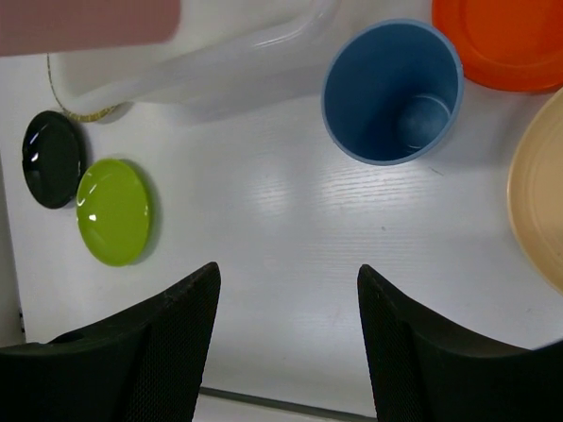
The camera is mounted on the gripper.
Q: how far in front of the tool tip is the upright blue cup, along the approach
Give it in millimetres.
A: In the pointing direction, the distance still to close between the jaws and the upright blue cup is 208 mm.
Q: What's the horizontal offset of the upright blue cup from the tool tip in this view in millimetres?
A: Centering the tool tip on the upright blue cup calls for a sideways translation of 83 mm to the right.
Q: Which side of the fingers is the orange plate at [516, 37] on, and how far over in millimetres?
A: The TCP must translate sideways to align with the orange plate at [516, 37], by 176 mm to the right.
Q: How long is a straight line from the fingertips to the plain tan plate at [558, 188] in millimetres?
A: Measured at the fingertips, my distance to the plain tan plate at [558, 188] is 257 mm.
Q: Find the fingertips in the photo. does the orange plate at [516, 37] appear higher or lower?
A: In the photo, the orange plate at [516, 37] appears higher than the fingertips.
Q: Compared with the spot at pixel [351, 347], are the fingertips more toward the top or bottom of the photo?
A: The fingertips are nearer the top of the photo than the spot at pixel [351, 347].
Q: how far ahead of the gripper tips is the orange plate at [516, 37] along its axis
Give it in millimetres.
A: Along the gripper's pointing direction, the orange plate at [516, 37] lies ahead of the fingertips by 223 mm.
